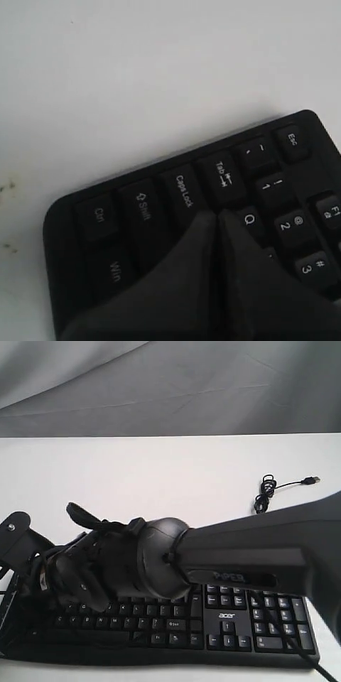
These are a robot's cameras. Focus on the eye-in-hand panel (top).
[request] The keys @ (290, 228) closer than 80 mm to the fingertips?
(1) No (2) Yes
[reply] 2
